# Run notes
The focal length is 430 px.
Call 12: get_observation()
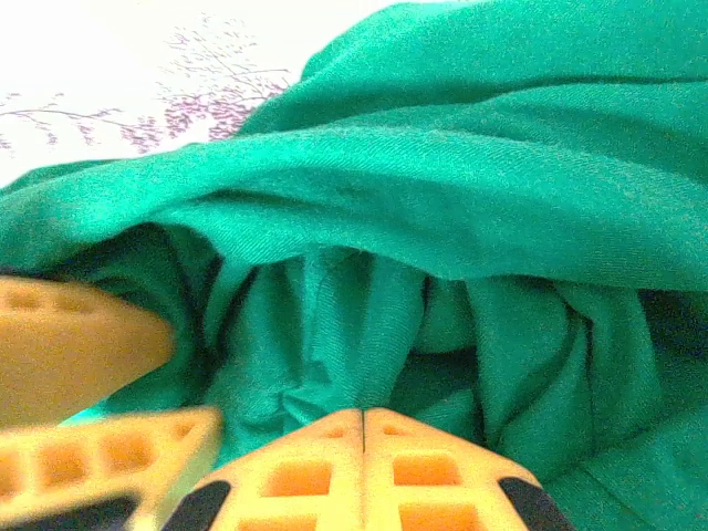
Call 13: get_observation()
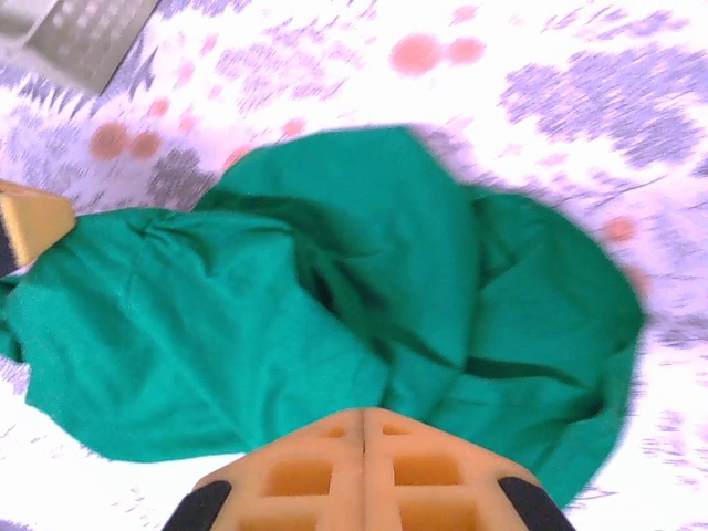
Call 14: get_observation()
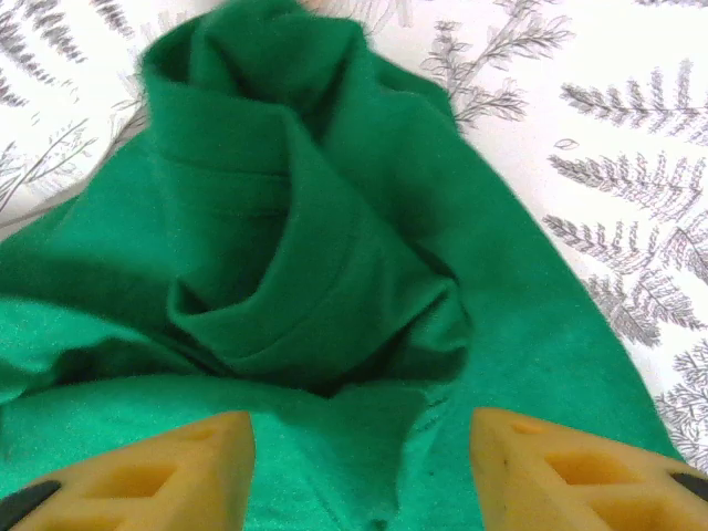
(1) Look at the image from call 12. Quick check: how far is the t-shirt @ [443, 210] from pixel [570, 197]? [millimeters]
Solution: About 27 mm.
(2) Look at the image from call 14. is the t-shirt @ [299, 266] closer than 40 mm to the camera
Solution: No.
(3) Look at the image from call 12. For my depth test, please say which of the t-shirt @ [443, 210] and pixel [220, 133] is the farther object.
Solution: Pixel [220, 133].
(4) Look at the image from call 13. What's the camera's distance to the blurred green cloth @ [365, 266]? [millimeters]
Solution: About 299 mm.
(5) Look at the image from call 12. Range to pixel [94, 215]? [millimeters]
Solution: About 113 mm.
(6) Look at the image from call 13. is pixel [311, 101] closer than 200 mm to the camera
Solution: No.
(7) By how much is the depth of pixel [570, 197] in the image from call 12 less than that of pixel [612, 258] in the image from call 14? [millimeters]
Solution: 41 mm.
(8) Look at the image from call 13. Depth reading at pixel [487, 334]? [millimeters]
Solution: About 286 mm.
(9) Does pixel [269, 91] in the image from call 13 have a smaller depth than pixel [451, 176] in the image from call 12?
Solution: No.
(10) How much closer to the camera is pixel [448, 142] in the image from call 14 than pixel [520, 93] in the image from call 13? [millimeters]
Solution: 228 mm.
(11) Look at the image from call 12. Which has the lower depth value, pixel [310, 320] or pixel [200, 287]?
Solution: Pixel [310, 320].
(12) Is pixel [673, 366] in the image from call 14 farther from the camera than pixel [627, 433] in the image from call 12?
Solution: Yes.
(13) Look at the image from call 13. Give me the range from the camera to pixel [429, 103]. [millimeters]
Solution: About 348 mm.
